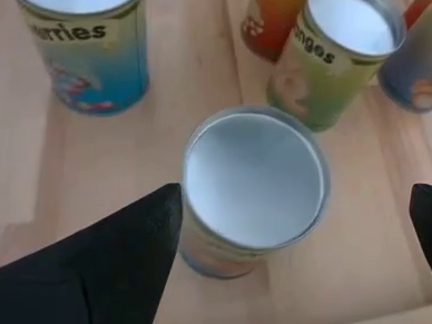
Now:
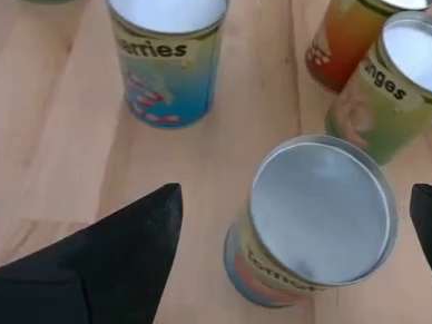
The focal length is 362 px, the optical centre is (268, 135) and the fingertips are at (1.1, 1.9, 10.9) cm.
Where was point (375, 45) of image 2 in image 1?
[302, 10]
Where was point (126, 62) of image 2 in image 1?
[43, 49]
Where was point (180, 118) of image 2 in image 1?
[115, 103]
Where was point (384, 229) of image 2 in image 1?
[319, 187]
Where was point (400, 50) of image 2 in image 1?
[325, 14]
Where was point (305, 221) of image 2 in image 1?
[241, 191]
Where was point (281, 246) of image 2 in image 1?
[219, 219]
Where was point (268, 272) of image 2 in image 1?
[211, 245]
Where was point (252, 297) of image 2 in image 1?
[207, 272]
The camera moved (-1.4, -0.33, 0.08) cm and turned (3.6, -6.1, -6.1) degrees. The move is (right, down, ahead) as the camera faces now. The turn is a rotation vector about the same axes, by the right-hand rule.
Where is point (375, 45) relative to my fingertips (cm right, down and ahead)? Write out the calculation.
Same point in image 1: (302, 10)
Lens distortion: small
With the camera's turn undone = (302, 10) rotated by (-3.6, 6.1, 6.1) degrees = (352, 39)
Disparity in x = 352 - 375 = -23 px
Pixels from centre = 352 - 268 = 84 px
Depth = (focal length × move right - pixels from centre × move ahead) / disparity = (362 × (-1.4) - 84 × 0.08) / (-23) = (-506.8 - 6.72) / (-23) = -513.52 / (-23) = 22.3 cm
Right of the camera = (x - centre x) × depth / focal length = (375 - 268) × 22.3 / 362 = 6.6 cm
Down from the camera = (y - centre y) × depth / focal length = (45 - 135) × 22.3 / 362 = -5.5 cm
Offset = (right, down, depth) - fingertips = (6.6, -5.5, 22.3) - (1.1, 1.9, 10.9) = (5.5, -7.4, 11.4) cm
If I closed now, would that point be between the fingertips? no
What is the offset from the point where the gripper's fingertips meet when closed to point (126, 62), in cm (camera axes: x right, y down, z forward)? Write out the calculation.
Same point in image 1: (43, 49)
Lens distortion: small
With the camera's turn undone = (43, 49) rotated by (-3.6, 6.1, 6.1) degrees = (104, 57)
Disparity in x = 104 - 126 = -22 px
Pixels from centre = 104 - 268 = -164 px
Depth = (focal length × move right - pixels from centre × move ahead) / disparity = (362 × (-1.4) - (-164) × 0.08) / (-22) = (-506.8 - (-13.12)) / (-22) = -493.68 / (-22) = 22.4 cm
Right of the camera = (x - centre x) × depth / focal length = (126 - 268) × 22.4 / 362 = -8.8 cm
Down from the camera = (y - centre y) × depth / focal length = (62 - 135) × 22.4 / 362 = -4.5 cm
Offset = (right, down, depth) - fingertips = (-8.8, -4.5, 22.4) - (1.1, 1.9, 10.9) = (-9.9, -6.4, 11.5) cm
If I closed now, would that point be between the fingertips? no
